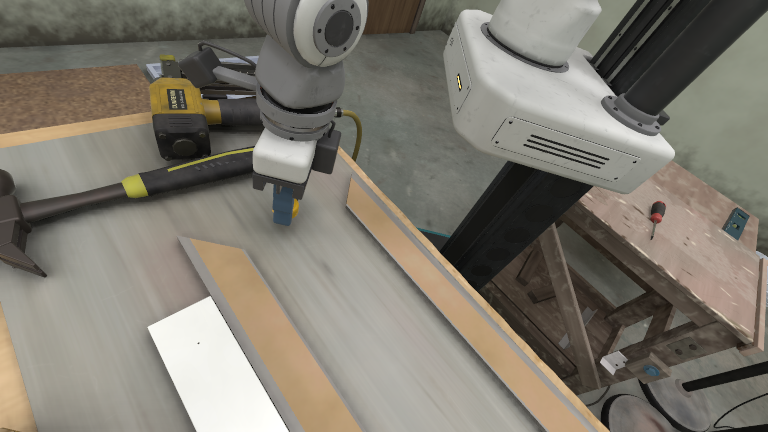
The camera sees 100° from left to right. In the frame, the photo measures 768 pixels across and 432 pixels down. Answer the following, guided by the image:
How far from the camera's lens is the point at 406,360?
0.351 m

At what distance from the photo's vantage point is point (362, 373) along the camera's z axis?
0.329 metres

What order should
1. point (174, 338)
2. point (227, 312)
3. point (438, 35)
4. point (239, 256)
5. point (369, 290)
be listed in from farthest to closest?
point (438, 35) → point (369, 290) → point (239, 256) → point (227, 312) → point (174, 338)

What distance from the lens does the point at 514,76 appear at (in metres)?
0.449

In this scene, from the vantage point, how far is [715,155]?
2.368 m

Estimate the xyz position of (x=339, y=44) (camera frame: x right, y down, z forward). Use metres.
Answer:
(-0.032, -0.123, 0.233)

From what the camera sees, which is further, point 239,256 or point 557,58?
point 557,58

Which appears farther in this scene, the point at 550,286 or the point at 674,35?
the point at 550,286

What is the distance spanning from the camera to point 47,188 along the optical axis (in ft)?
1.168

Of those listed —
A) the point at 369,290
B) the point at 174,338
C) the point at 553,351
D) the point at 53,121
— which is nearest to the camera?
the point at 174,338

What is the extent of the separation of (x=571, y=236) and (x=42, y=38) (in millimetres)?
2990

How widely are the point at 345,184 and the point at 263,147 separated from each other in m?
0.221

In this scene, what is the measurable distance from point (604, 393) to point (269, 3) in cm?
168.8

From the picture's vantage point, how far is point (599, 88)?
1.731 feet

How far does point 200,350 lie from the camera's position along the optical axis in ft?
0.954

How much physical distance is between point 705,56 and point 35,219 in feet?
2.485

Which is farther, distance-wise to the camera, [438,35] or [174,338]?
[438,35]

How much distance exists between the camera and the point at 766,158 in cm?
219.5

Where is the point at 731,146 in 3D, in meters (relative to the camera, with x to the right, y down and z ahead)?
(2.454, -0.491, 2.293)

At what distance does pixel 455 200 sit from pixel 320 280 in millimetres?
1511

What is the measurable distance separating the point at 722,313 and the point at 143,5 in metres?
2.750

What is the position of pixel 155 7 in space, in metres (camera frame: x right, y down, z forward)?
(-1.281, -1.169, 1.820)

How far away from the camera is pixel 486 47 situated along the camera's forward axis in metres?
0.493
